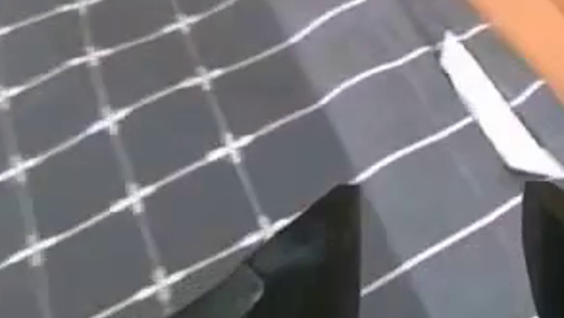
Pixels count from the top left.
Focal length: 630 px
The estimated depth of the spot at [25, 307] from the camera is 0.204 m.
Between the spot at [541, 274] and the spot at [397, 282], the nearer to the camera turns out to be the spot at [541, 274].
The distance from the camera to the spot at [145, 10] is 0.254 m.
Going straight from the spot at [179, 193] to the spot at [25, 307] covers 0.055 m.
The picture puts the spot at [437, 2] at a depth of 0.226 m.
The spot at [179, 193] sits 0.211 m from the camera.
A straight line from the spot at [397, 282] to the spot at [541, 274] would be 0.092 m long.
